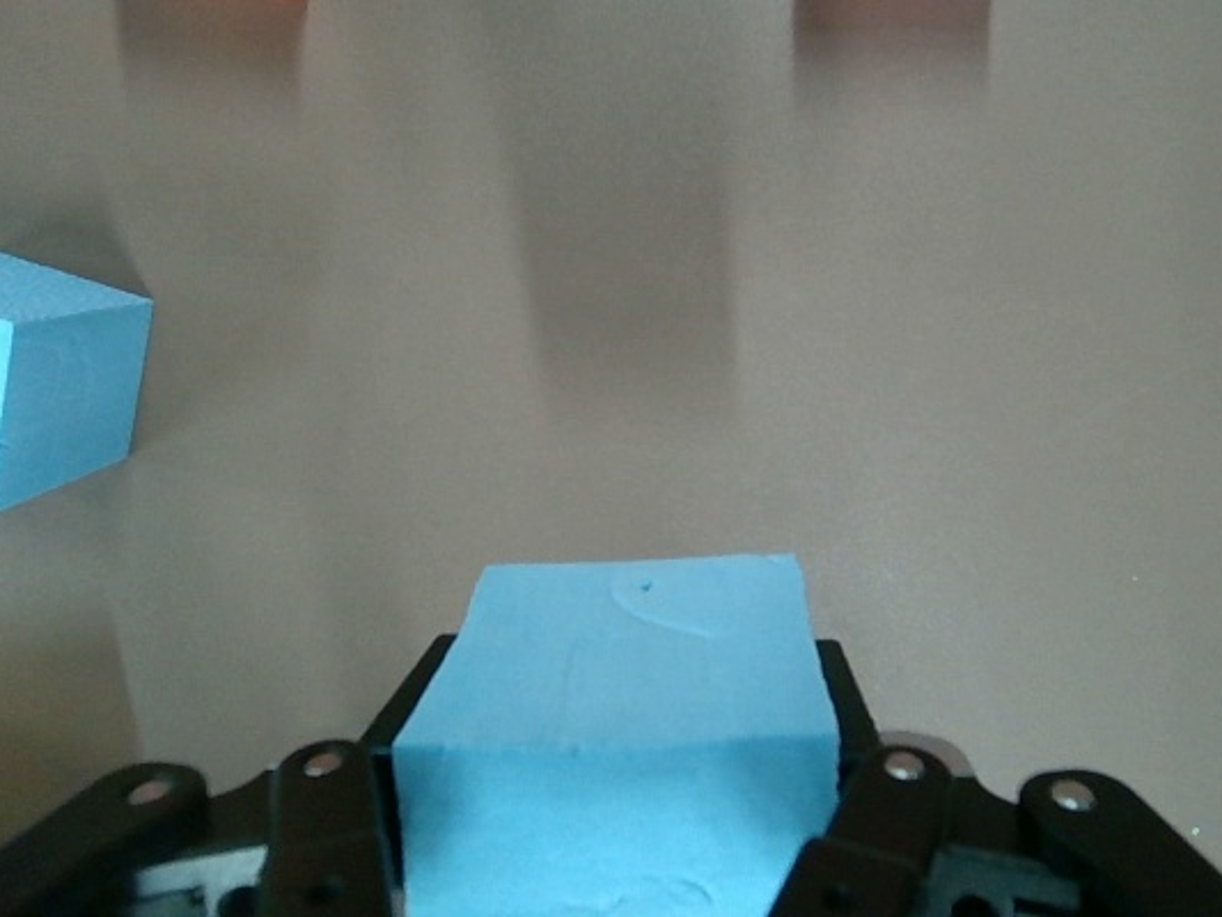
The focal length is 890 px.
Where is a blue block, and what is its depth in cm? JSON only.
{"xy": [47, 342], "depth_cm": 26.5}
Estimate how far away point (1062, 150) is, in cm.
27.8
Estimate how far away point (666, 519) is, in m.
0.310
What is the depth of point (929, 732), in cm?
32.0
